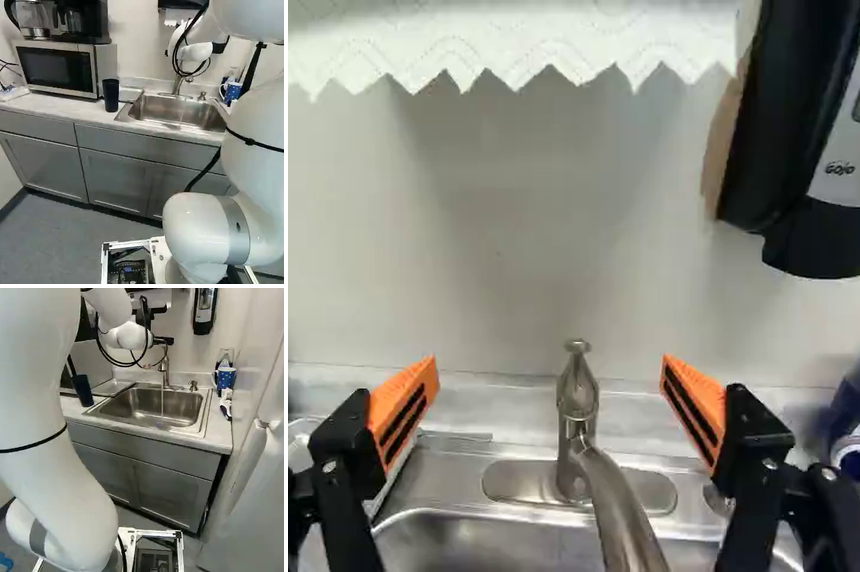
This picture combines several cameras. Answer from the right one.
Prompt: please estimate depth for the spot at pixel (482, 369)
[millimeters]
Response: Roughly 433 millimeters from the viewpoint.

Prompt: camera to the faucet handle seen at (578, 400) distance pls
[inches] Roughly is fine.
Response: I'd say 12 inches.

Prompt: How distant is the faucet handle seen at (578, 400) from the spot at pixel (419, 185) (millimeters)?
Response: ~296 millimeters

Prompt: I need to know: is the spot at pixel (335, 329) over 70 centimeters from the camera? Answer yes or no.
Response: no

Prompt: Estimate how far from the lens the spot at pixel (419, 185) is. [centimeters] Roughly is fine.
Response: About 31 centimeters.

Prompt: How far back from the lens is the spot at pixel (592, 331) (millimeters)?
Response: 396 millimeters or so.

